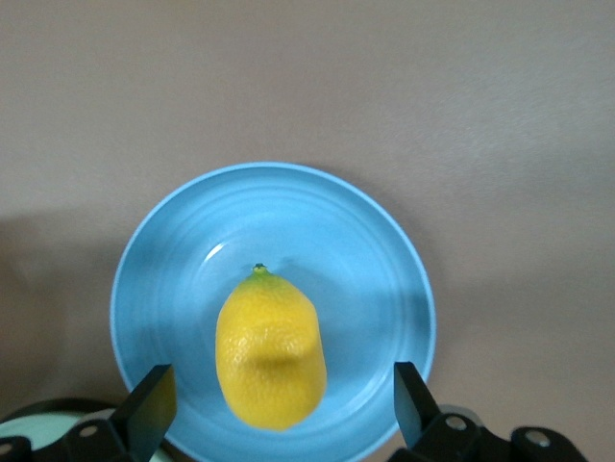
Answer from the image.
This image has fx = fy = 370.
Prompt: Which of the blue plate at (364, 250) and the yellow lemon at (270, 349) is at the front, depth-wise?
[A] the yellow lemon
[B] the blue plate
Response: A

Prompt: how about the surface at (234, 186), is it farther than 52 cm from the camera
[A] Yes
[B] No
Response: B

